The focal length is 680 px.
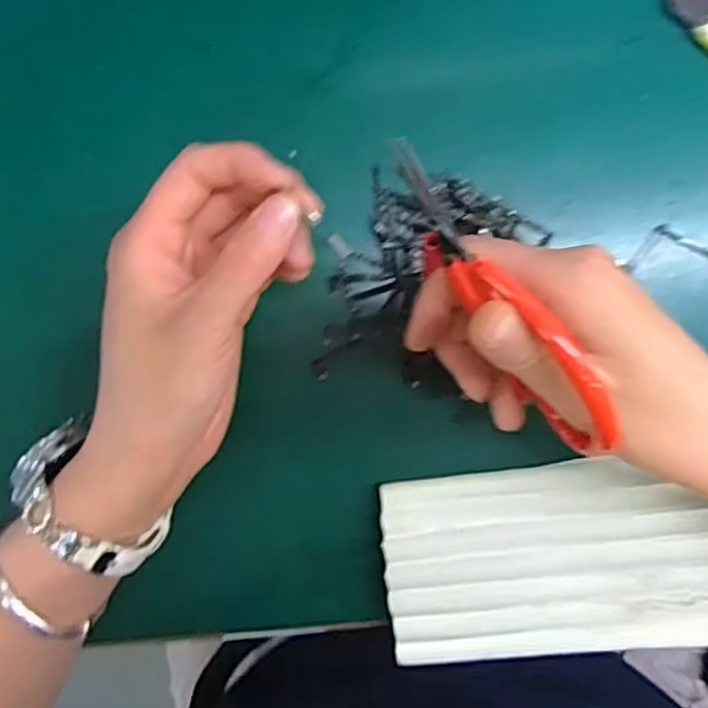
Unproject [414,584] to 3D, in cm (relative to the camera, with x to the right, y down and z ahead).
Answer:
(2.5, 10.1, 34.0)

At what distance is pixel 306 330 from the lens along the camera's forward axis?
345 millimetres

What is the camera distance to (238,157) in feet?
0.783

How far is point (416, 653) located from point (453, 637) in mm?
19

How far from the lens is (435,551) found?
34.1 cm

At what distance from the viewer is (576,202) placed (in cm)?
34.4

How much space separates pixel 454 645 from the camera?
1.132 ft

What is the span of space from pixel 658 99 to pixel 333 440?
0.764 feet

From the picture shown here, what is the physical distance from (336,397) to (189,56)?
0.659 feet

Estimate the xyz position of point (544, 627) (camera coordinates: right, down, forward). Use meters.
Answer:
(0.082, 0.118, 0.346)

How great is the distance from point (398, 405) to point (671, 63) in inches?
8.52

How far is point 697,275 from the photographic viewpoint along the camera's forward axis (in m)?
0.345

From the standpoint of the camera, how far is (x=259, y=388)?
34.6 centimetres

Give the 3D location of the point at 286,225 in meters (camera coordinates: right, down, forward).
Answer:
(-0.026, -0.049, 0.246)

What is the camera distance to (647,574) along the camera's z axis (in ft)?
1.125

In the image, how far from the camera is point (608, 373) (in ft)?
0.787

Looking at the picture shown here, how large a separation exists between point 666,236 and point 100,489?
28.3cm

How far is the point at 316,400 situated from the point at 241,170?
14.1 cm
